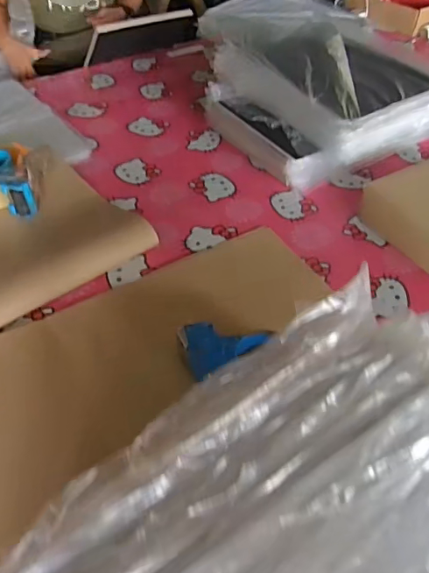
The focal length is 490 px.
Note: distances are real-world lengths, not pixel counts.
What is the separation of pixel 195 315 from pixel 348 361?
20.59 inches

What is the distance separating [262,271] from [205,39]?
3.049 ft

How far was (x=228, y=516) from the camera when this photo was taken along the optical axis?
151mm

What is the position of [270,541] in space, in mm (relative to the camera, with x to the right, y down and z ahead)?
(17, 77, 148)

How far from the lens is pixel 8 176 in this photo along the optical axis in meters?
0.82

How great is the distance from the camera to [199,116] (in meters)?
1.08

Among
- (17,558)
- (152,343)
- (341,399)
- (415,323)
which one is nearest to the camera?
(17,558)

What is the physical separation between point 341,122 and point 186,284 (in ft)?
1.24

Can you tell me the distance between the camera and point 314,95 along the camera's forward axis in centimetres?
83.8

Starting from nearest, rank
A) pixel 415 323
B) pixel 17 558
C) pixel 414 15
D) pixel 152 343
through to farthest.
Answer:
pixel 17 558 < pixel 415 323 < pixel 152 343 < pixel 414 15

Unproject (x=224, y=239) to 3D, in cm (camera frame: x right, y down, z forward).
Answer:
(1.7, -7.8, 81.1)

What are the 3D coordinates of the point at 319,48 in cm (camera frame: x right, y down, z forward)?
(19.3, -43.7, 88.9)

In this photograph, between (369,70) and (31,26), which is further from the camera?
(31,26)

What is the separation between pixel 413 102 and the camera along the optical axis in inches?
33.73

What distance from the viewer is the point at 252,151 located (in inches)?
37.69

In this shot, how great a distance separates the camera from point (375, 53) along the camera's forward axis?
98.3 centimetres

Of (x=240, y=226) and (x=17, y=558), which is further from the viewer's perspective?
(x=240, y=226)

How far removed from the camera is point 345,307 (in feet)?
0.67

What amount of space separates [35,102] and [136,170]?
1.230 ft

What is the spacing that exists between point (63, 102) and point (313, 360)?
43.34 inches

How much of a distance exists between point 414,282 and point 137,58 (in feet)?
3.15

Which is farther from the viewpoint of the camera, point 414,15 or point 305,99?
point 414,15

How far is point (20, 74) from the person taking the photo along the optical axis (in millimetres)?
1313
